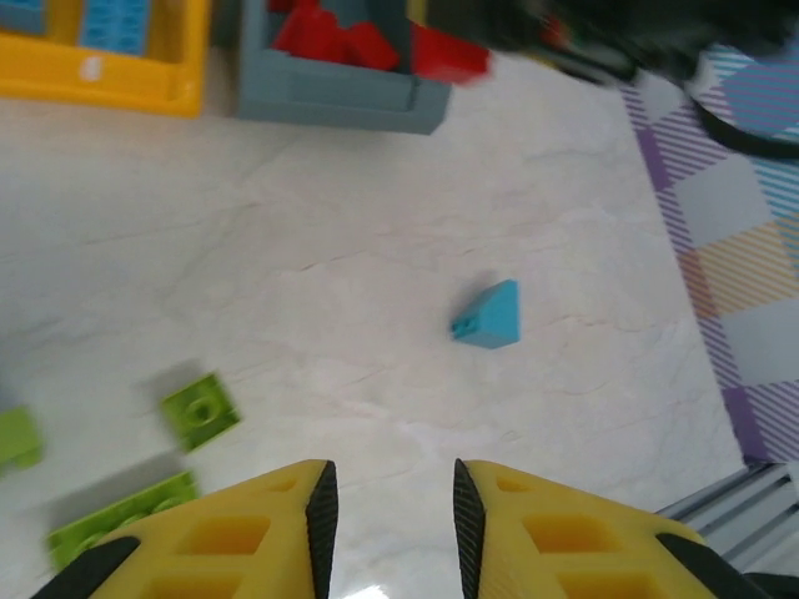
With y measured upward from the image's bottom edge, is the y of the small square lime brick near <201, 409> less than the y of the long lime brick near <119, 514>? No
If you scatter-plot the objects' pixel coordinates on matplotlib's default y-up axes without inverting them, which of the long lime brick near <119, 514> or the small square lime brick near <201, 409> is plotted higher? The long lime brick
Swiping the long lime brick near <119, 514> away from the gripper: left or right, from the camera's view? Left
